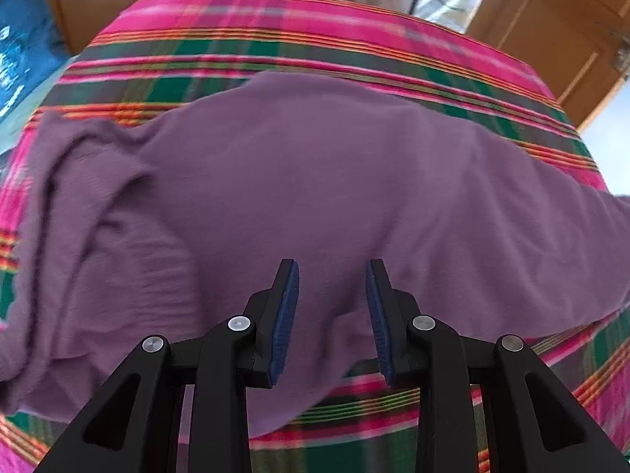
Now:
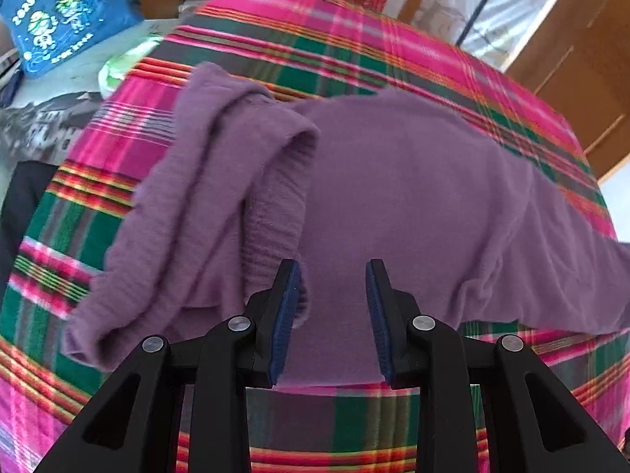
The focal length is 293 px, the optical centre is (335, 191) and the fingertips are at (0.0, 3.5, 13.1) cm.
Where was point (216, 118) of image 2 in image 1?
[49, 179]
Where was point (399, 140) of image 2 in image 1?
[272, 132]
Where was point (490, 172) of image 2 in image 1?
[401, 144]
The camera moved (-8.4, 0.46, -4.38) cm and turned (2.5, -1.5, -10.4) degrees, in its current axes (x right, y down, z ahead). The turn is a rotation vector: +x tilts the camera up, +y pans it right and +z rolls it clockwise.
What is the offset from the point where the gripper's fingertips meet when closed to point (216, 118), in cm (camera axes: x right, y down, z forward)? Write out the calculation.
Match in image 1: (49, 179)
Lens distortion: too large to triangulate
Estimated depth ≈ 13.6 cm
Right of the camera ≈ -6.0 cm
Down from the camera ≈ -3.7 cm
From the fingertips = (right, down, depth) - fingertips = (-6.0, -3.7, 13.6) - (0.0, 3.5, 13.1) = (-6.0, -7.2, 0.5) cm
Between the fingers? no
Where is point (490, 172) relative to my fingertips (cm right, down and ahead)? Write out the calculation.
Match in image 1: (401, 144)
Lens distortion: too large to triangulate
Estimated depth ≈ 22.7 cm
Right of the camera ≈ 13.4 cm
Down from the camera ≈ -1.6 cm
From the fingertips = (right, down, depth) - fingertips = (13.4, -1.6, 22.7) - (0.0, 3.5, 13.1) = (13.4, -5.1, 9.6) cm
Between the fingers? no
